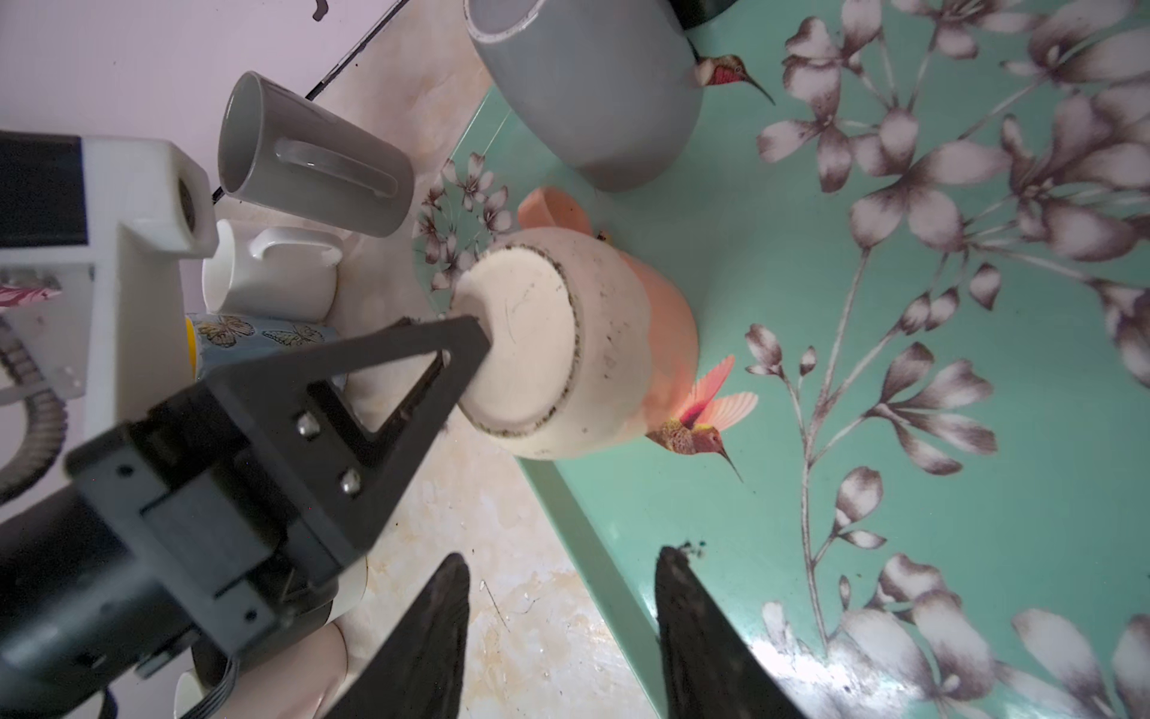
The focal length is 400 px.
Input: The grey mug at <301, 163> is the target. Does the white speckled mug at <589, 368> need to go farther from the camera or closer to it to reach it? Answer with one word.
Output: farther
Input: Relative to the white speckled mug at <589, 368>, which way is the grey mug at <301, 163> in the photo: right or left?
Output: left
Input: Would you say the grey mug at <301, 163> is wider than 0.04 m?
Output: yes
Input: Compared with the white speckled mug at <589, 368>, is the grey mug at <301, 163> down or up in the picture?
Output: up
